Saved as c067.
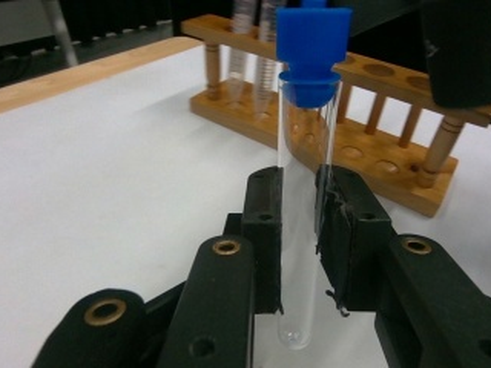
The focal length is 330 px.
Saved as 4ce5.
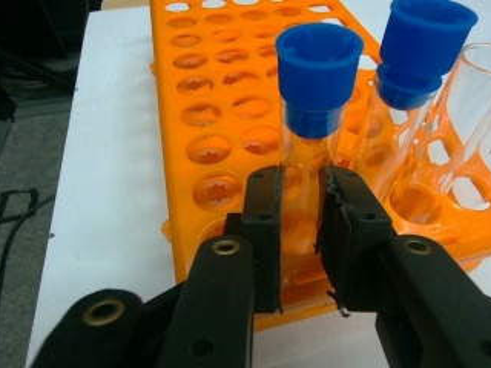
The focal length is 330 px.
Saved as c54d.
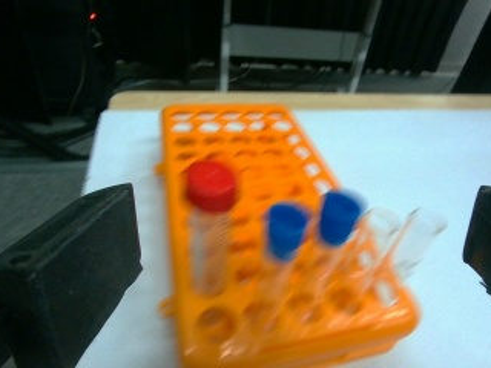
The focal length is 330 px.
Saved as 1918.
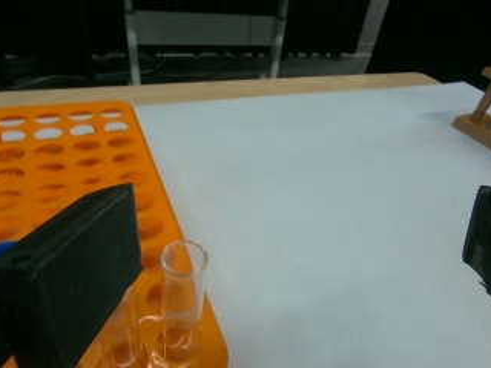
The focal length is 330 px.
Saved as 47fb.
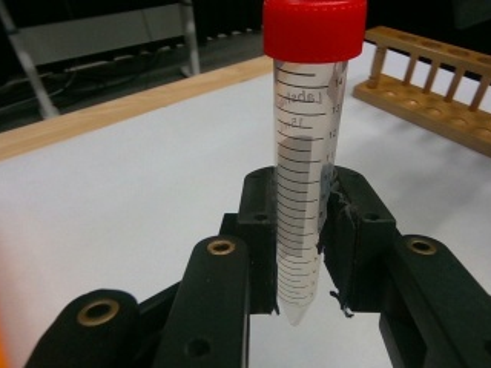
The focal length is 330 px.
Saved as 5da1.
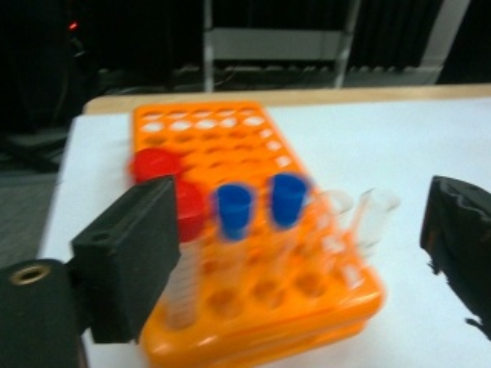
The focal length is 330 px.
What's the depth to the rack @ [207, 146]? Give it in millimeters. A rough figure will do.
278

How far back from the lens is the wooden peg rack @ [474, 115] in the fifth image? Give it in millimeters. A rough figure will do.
370

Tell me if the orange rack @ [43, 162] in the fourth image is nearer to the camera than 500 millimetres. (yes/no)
Yes

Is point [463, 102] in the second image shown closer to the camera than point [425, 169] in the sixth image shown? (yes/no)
Yes

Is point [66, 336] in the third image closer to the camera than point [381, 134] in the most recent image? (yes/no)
Yes

